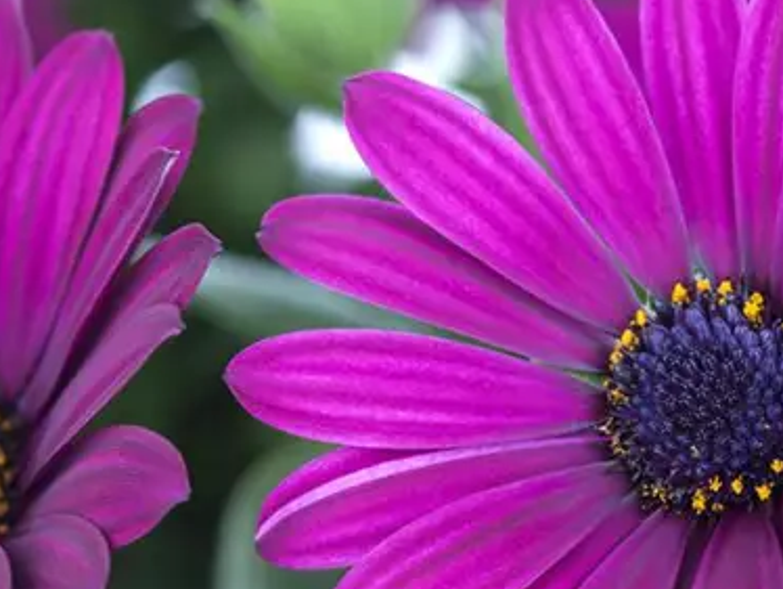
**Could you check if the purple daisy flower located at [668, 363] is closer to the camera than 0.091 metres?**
No.

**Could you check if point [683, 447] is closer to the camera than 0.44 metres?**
Yes.

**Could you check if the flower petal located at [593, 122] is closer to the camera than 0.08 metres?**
No.

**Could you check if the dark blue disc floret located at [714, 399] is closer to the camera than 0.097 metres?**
No.

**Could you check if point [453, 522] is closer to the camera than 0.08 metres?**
No.

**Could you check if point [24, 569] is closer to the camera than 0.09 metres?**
No.

